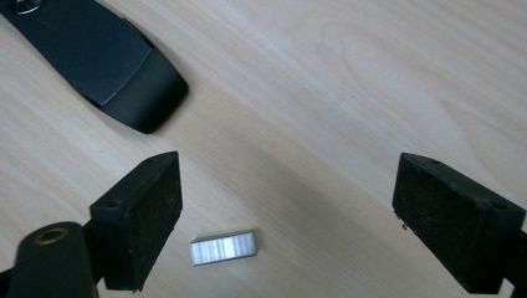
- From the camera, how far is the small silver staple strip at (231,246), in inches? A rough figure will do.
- 6 in
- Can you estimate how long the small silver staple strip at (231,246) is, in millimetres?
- 33 mm
